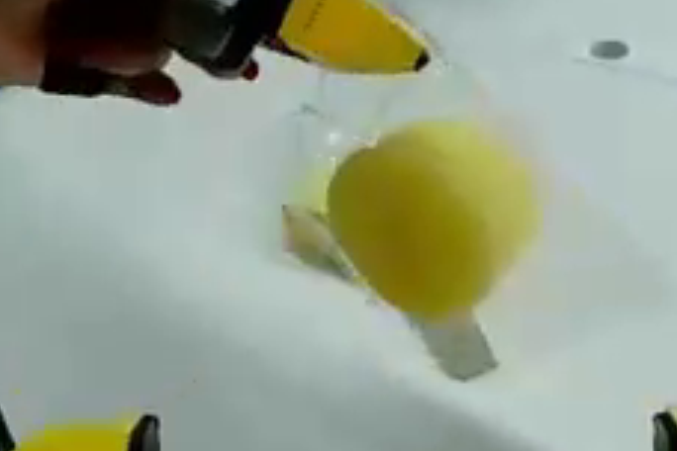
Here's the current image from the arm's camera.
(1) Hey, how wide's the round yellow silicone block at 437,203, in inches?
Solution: Roughly 3.0 in.
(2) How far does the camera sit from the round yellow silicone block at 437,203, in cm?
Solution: Around 22.7 cm.
